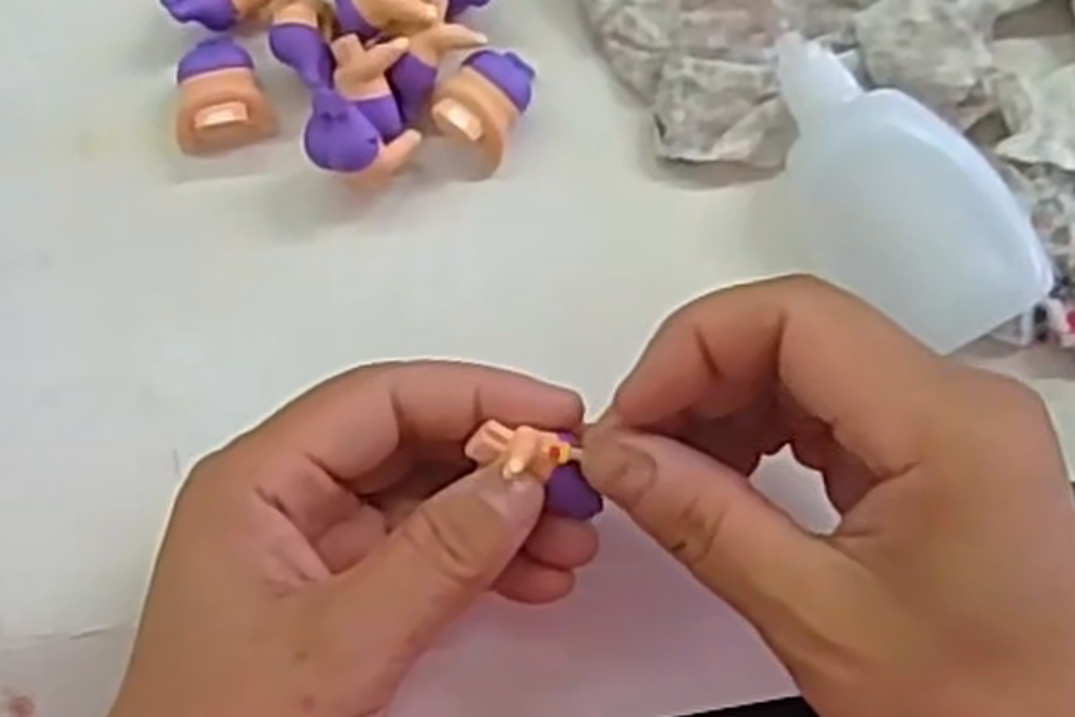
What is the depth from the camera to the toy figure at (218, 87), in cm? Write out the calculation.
Opposite edges: (223, 34), (223, 152)
Physical span across the view: about 3.1 cm
Apparent span = 152 - 34 = 118 px
Focal length: about 1320 px
Depth = focal length * physical span / apparent span = 1320 * 3.1 / 118 = 34.7 cm
